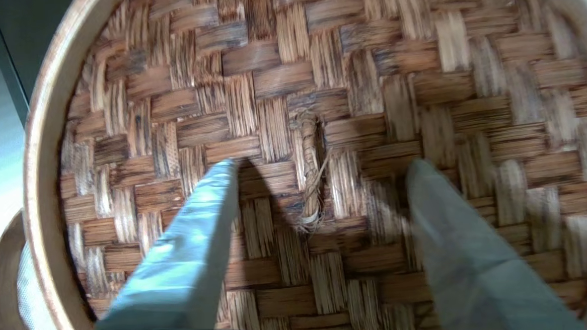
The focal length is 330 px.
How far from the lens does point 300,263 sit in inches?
5.46

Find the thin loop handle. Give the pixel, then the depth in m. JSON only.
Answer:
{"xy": [310, 172], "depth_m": 0.138}

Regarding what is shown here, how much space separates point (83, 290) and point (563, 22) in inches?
9.45

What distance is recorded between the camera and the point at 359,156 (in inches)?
5.38

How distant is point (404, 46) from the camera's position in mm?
135

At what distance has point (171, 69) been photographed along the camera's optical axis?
15.1 centimetres

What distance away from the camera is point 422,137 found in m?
0.134

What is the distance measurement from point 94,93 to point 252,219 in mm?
99

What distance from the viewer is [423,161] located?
0.130 meters

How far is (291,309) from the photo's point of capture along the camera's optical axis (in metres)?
0.138

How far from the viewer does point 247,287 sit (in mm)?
141

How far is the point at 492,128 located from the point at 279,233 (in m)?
0.098

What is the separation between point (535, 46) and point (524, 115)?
28 mm

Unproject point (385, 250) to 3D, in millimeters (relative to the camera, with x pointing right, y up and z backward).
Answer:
(38, -35, -134)

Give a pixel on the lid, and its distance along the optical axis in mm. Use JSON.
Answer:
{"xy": [324, 81], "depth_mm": 140}

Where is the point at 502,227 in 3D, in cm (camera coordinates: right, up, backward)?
(8.4, -2.5, -12.9)
